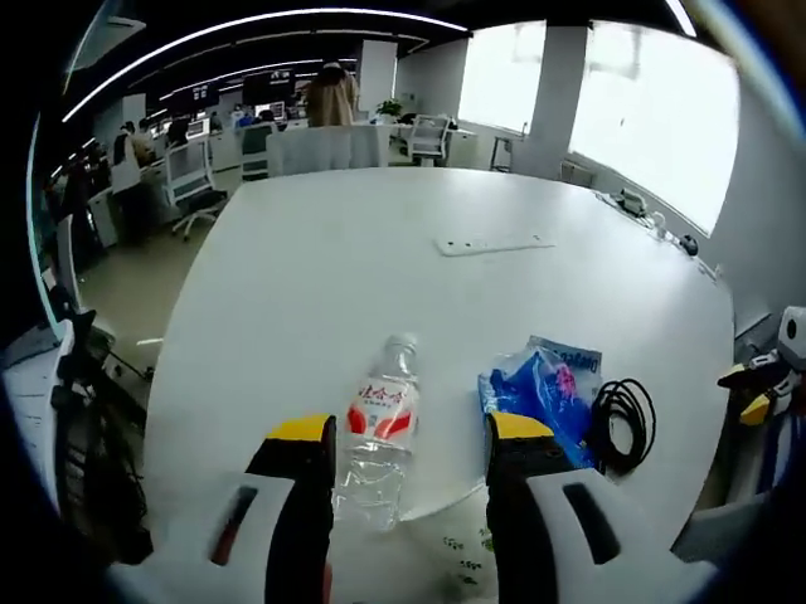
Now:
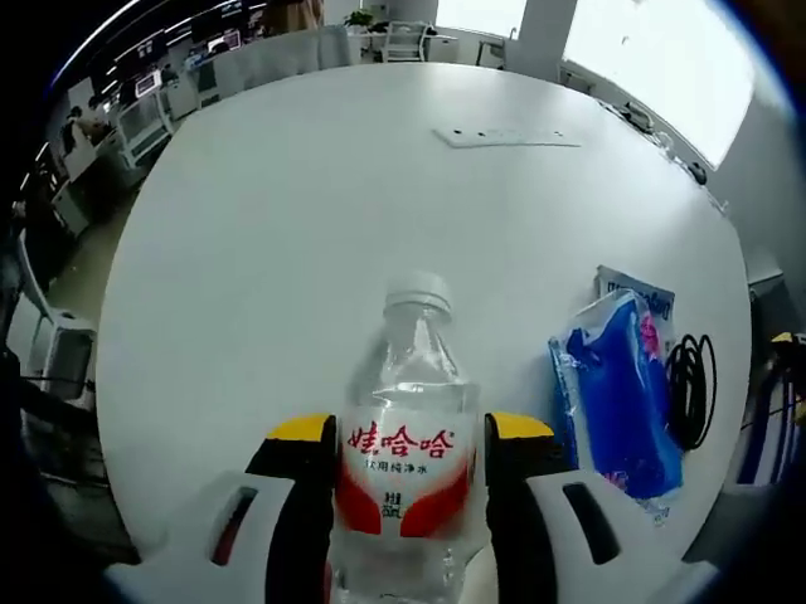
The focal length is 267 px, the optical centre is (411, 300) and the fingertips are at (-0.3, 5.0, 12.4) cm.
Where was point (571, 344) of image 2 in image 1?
[493, 378]
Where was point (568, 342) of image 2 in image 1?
[491, 377]
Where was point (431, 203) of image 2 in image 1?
[422, 295]
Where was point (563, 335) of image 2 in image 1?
[488, 372]
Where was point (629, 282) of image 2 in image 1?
[550, 345]
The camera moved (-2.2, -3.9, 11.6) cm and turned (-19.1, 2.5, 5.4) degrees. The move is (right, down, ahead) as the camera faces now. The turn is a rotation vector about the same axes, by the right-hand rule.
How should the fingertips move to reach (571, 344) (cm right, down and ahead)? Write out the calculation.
In image 1: (493, 378)
Lens distortion: too large to triangulate
Depth ≈ 12.9 cm
Right of the camera ≈ 9.0 cm
Down from the camera ≈ 2.4 cm
From the fingertips = (right, down, depth) - fingertips = (9.0, 2.4, 12.9) - (-0.3, 5.0, 12.4) = (9.3, -2.6, 0.5) cm
Between the fingers? no
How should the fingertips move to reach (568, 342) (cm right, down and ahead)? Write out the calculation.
In image 1: (491, 377)
Lens distortion: too large to triangulate
Depth ≈ 13.0 cm
Right of the camera ≈ 8.9 cm
Down from the camera ≈ 2.4 cm
From the fingertips = (right, down, depth) - fingertips = (8.9, 2.4, 13.0) - (-0.3, 5.0, 12.4) = (9.2, -2.6, 0.6) cm
Between the fingers? no
